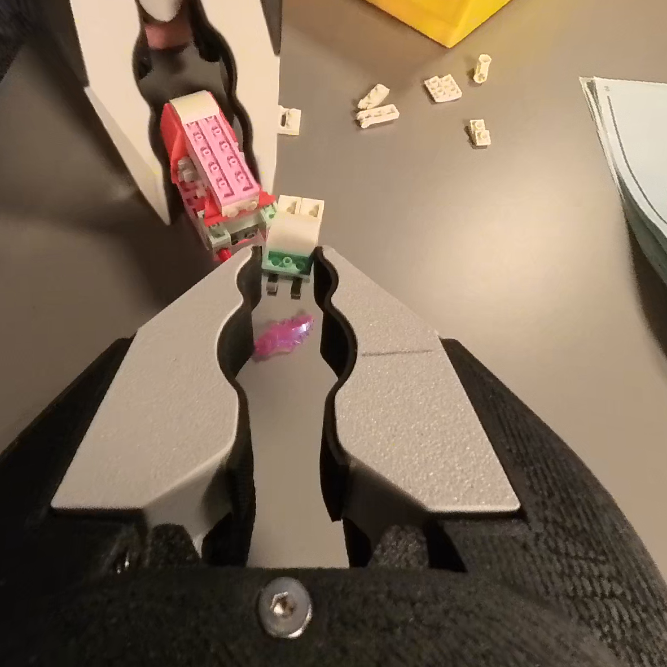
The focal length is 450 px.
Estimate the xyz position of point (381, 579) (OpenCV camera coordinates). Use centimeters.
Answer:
(0.5, 2.8, 5.6)

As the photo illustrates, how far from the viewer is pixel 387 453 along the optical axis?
7.5cm

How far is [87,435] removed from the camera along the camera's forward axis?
7.3 cm

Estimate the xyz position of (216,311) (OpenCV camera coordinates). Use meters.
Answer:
(-0.027, -0.006, 0.101)

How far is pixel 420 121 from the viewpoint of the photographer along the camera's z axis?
252 mm

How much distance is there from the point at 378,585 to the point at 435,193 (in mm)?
211

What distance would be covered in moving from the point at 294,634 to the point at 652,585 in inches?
1.74

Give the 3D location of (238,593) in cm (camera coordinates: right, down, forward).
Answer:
(-1.1, 2.9, 5.4)

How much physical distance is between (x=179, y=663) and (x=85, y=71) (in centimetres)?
19.9

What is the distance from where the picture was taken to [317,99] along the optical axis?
248 millimetres

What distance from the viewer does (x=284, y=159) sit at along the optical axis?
0.229 m

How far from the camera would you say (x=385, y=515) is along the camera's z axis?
0.238 feet

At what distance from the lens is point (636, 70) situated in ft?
0.957

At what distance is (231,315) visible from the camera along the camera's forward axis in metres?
0.100

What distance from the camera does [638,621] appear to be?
0.060 metres
